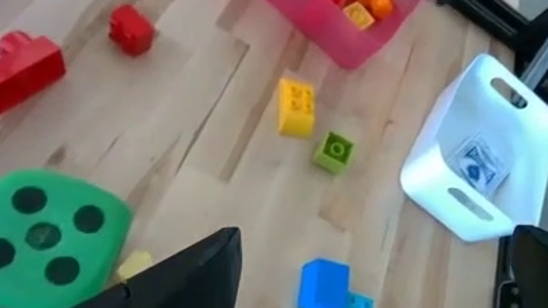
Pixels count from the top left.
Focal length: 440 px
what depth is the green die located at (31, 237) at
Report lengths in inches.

Its depth is about 10.6 inches.

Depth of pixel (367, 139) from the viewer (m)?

0.486 meters from the camera.

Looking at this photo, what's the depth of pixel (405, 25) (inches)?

Maybe 23.4 inches.

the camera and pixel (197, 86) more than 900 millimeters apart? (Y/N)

N

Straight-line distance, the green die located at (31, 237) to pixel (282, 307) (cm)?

Best guess: 19.8 centimeters.

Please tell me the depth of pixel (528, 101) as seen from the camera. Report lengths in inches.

That's 20.1 inches.

